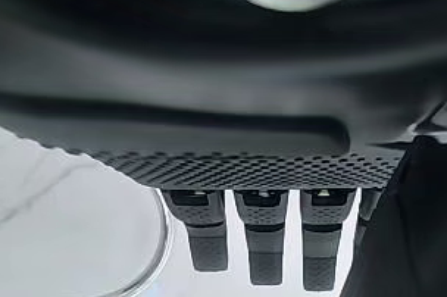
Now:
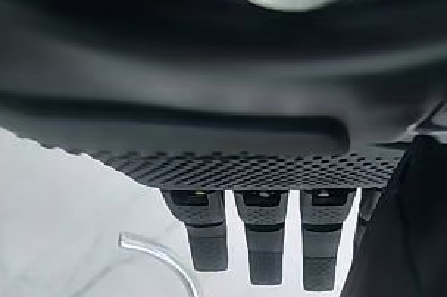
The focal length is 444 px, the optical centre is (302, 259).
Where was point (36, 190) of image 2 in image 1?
out of view
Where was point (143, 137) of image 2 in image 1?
on the gripper
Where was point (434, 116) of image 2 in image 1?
on the gripper
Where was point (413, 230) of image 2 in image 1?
on the gripper
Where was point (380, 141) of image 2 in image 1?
on the gripper
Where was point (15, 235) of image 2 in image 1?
out of view
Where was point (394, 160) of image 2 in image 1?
on the gripper
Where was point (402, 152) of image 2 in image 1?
on the gripper
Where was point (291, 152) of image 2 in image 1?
on the gripper
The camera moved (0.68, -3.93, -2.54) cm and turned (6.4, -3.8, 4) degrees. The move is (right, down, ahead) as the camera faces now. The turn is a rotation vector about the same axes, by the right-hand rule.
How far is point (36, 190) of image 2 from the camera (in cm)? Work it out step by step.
In image 1: out of view, so can't triangulate
Depth: about 62.4 cm
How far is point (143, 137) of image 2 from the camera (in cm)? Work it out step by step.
In image 1: it moves with the camera, so can't triangulate
Depth: about 6.8 cm
